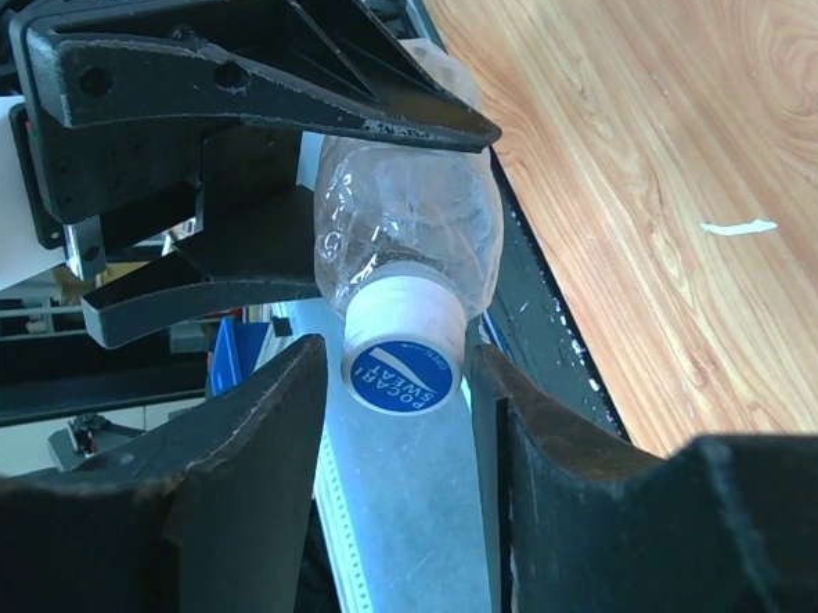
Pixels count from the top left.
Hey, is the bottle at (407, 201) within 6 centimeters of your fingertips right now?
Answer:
Yep.
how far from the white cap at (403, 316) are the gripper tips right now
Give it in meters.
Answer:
0.015 meters.
